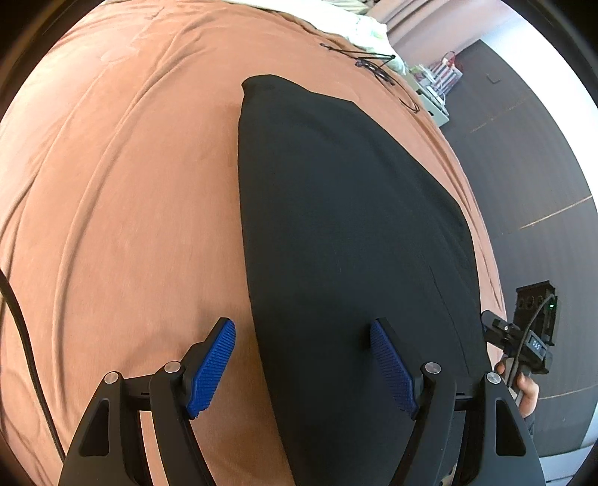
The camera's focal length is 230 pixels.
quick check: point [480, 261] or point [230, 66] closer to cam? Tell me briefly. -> The closer one is point [230, 66].
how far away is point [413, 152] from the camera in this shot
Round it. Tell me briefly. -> Estimated at 34 cm.
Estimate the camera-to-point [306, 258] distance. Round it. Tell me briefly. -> Maybe 12 cm.
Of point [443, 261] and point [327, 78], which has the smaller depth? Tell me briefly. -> Point [443, 261].
